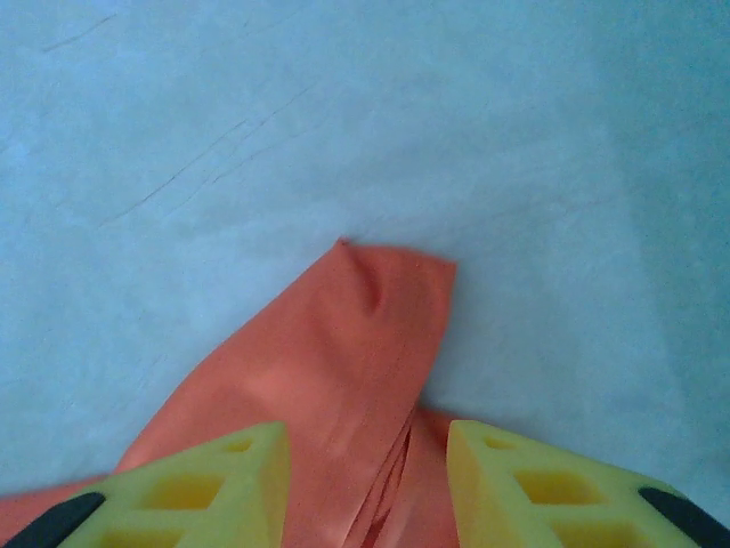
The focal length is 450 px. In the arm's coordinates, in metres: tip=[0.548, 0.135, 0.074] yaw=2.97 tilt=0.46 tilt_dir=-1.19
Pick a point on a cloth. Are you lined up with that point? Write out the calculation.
Cloth: pixel (333, 360)
Spot straight below the gripper: (403, 382)
Offset right in the image ≈ -0.021 m
Offset up in the image ≈ 0.006 m
Image right, in the arm's axes = (cos(yaw), sin(yaw)) = (cos(2.97), sin(2.97)) = (-0.985, 0.171)
Image up, in the arm's axes = (-sin(yaw), cos(yaw)) = (-0.171, -0.985)
Move = offset right × image right + offset up × image up = -0.021 × (-0.985, 0.171) + 0.006 × (-0.171, -0.985) = (0.020, -0.010) m
Goal = tip + move = (0.548, 0.135) + (0.020, -0.010) = (0.568, 0.125) m
Length of the move = √(0.020² + (-0.010)²) = 0.022 m
Lined up (within 0.02 m)? 0.022 ≥ 0.02, so no
